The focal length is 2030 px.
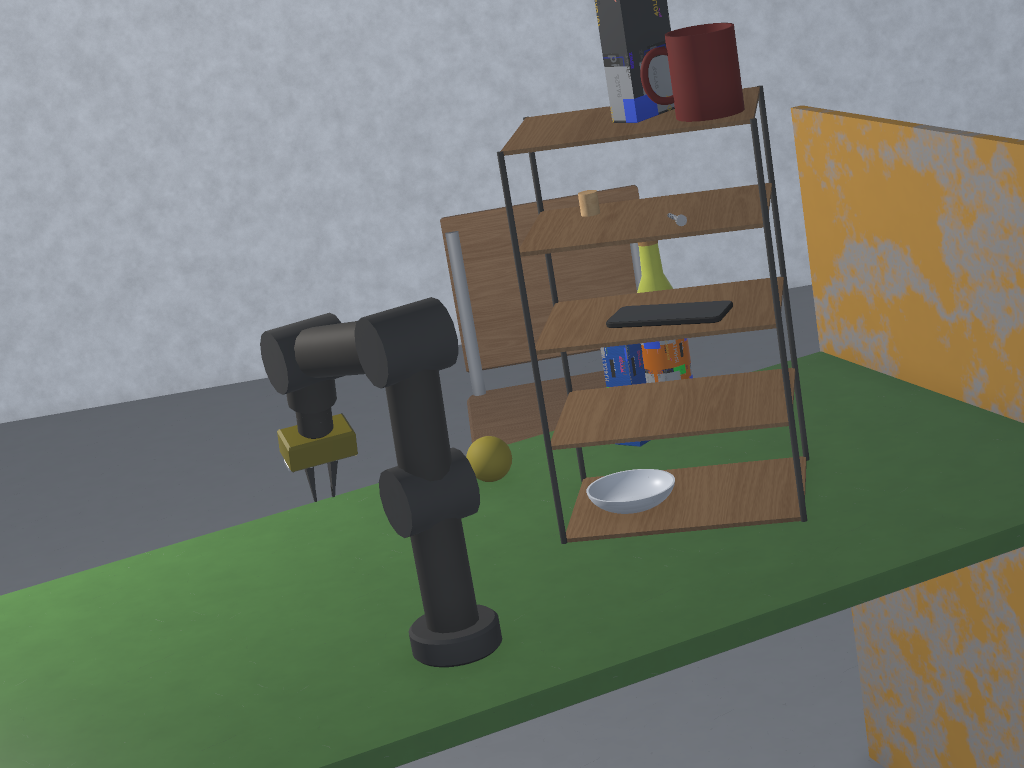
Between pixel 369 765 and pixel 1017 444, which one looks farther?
pixel 1017 444

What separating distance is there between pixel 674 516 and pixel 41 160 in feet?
13.150

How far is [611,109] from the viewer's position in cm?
258.4

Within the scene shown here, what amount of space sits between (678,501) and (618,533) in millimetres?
120

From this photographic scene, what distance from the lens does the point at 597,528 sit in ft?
8.835

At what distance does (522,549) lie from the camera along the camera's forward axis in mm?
2680

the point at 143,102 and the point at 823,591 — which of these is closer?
the point at 823,591

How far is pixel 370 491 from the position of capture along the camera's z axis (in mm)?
2997

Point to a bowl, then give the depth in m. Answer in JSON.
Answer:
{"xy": [631, 490], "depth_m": 2.787}

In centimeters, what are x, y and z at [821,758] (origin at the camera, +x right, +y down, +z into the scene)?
(54.1, 65.4, 354.9)

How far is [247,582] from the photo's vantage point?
2.726m

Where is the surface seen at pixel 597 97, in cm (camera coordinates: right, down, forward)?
(26.4, -88.5, 627.9)

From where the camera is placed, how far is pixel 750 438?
2.951 meters

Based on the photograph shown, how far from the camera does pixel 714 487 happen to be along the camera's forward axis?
2.768m

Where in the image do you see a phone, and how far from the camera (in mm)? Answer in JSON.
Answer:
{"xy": [670, 314], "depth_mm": 2630}

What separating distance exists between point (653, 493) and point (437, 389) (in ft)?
1.860

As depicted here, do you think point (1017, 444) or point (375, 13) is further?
point (375, 13)

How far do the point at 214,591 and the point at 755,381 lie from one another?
0.781 metres

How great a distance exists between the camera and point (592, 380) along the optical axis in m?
4.320
